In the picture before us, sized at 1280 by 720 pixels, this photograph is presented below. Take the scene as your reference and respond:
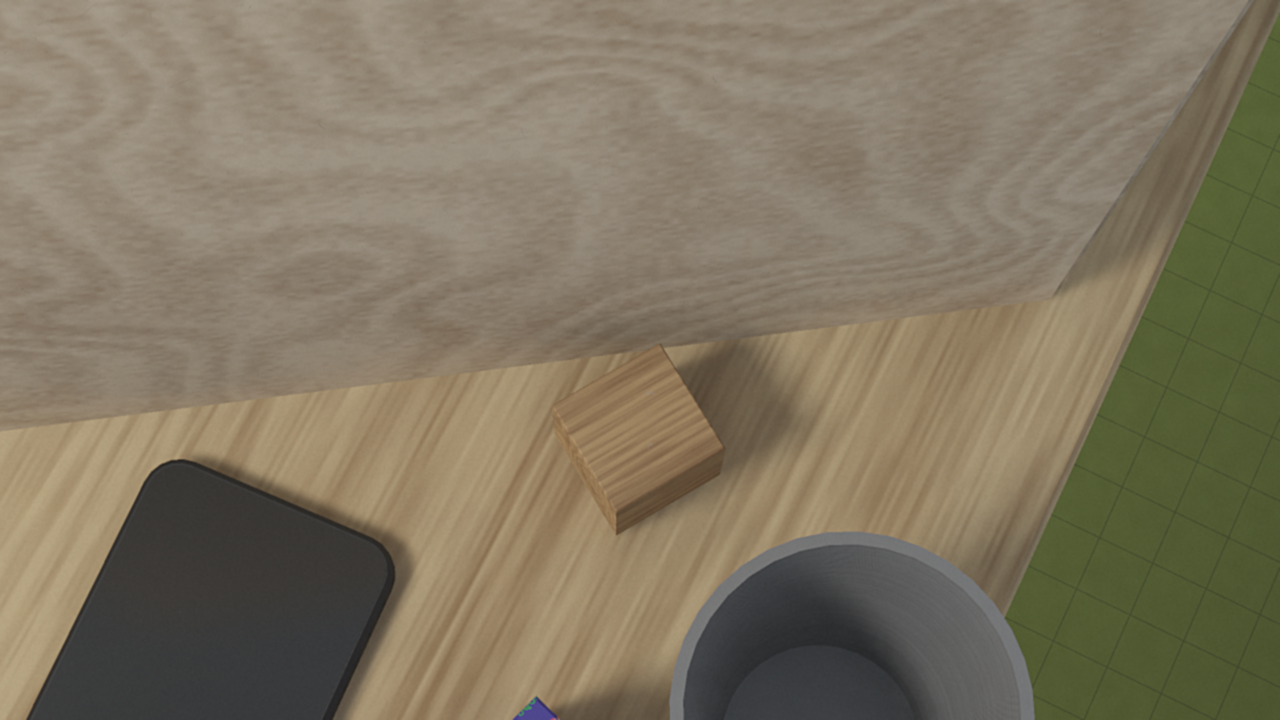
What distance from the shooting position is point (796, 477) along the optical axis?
58.8cm

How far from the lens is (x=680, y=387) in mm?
561

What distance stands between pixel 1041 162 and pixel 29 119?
221mm

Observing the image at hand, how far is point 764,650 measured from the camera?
0.562 m

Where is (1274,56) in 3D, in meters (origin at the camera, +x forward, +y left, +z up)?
(1.379, -0.398, 0.190)

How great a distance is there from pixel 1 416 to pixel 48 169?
6.96 inches

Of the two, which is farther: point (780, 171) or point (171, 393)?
point (171, 393)

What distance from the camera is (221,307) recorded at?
511mm

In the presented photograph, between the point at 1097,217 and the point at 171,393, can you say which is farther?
the point at 171,393

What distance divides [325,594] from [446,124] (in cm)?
18.9

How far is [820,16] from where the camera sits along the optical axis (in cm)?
39.4

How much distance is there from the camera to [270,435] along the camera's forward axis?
1.935 feet

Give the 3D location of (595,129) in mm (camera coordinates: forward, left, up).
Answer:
(433, 9, 45)

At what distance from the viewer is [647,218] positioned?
1.607ft

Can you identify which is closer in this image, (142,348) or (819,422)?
(142,348)

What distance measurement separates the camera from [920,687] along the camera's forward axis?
0.556 m

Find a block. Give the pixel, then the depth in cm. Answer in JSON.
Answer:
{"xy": [638, 439], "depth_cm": 55.7}

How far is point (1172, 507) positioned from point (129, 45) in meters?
1.027
